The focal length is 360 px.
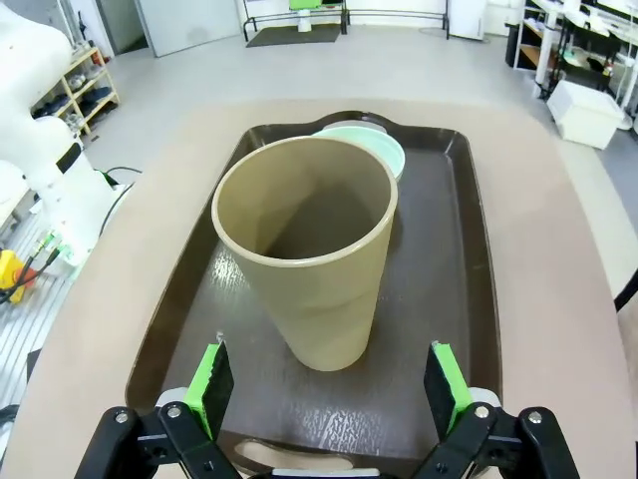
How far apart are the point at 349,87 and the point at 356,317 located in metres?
2.406

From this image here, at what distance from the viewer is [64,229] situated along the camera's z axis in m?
0.511

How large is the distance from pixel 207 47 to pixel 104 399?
391.8 cm

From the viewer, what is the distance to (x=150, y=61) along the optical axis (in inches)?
131.95

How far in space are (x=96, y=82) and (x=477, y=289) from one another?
139.39 inches

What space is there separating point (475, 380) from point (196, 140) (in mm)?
486

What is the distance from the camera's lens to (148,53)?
140.89 inches

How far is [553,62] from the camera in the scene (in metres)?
1.850

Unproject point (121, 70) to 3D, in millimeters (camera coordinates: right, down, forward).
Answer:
(-2316, -2130, 3381)

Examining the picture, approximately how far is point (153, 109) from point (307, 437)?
290.0cm

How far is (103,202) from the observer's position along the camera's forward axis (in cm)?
55.7

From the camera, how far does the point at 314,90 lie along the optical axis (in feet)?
7.571

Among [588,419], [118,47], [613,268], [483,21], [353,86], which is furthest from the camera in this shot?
[118,47]

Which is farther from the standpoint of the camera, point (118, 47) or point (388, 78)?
point (118, 47)

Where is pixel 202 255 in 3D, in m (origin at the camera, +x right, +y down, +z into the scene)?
(-0.118, 0.002, 0.352)

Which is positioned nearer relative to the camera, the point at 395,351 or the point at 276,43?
the point at 395,351

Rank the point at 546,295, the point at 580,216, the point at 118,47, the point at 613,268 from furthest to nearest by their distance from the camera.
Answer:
the point at 118,47 → the point at 613,268 → the point at 580,216 → the point at 546,295

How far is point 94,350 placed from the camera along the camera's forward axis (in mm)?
307

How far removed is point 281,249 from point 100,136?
2.895 m

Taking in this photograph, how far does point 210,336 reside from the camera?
30.3 cm

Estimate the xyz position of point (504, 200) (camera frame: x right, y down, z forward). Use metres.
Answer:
(0.210, -0.061, 0.373)

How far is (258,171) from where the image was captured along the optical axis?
0.193 meters

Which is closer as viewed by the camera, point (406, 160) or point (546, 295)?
point (546, 295)
